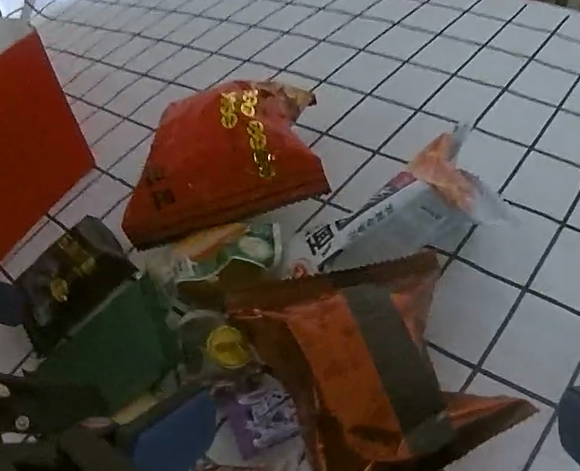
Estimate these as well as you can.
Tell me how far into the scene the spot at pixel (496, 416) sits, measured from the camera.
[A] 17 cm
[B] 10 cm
A

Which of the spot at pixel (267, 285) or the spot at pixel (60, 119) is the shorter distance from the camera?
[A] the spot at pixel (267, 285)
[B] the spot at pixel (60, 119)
A

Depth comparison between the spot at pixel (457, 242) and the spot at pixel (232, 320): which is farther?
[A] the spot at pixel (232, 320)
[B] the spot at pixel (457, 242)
B

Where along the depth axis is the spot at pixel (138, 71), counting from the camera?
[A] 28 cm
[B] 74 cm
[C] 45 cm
C

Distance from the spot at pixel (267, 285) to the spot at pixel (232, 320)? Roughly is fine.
2 cm

